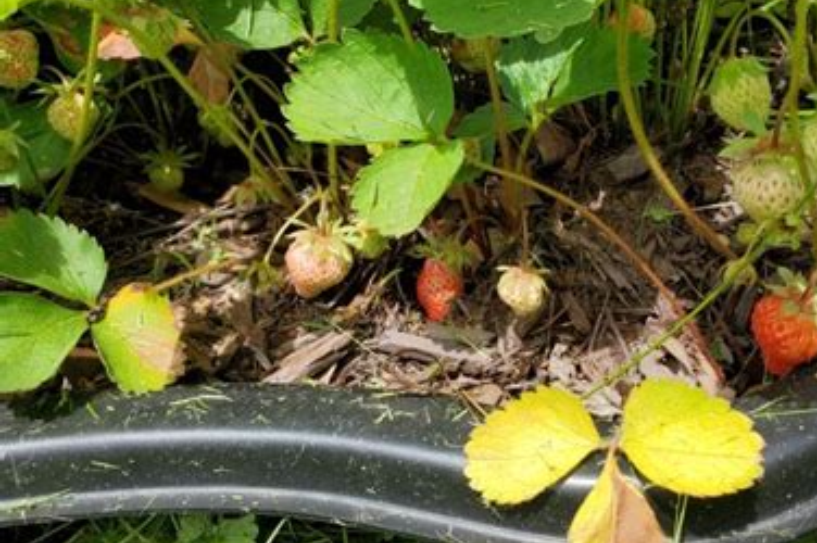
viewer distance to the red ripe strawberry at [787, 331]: 0.667 m
